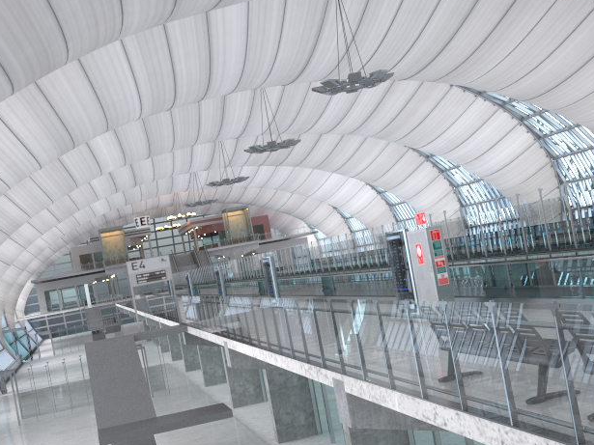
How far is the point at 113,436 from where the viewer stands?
72.8 feet

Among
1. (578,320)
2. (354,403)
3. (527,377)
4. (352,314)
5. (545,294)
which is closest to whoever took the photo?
(578,320)

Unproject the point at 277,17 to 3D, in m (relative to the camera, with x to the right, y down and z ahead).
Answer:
(-0.97, -10.17, 43.18)

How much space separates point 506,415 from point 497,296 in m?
10.3

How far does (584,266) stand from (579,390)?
337 inches

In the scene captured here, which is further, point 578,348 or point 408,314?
point 408,314

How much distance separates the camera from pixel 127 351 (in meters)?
28.2

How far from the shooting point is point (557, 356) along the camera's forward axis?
245 inches

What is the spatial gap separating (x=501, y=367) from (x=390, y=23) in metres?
40.7

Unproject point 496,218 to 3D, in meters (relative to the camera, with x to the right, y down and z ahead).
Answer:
(4.62, -0.08, 19.94)

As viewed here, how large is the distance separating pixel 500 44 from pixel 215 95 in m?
16.4

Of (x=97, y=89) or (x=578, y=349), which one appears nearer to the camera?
(x=578, y=349)

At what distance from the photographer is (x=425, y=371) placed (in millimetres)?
8762

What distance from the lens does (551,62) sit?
50.2m

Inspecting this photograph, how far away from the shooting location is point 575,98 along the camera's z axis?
174 ft

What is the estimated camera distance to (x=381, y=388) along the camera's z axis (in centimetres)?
1028

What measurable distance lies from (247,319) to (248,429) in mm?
18722

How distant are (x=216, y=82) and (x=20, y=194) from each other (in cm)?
2028

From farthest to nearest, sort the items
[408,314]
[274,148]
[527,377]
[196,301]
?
[274,148], [196,301], [408,314], [527,377]

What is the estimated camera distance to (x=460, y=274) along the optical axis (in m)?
18.7

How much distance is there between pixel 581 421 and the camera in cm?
604

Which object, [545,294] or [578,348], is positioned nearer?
[578,348]

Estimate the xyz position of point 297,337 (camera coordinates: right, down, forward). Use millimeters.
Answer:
(-1, 1889, 13990)
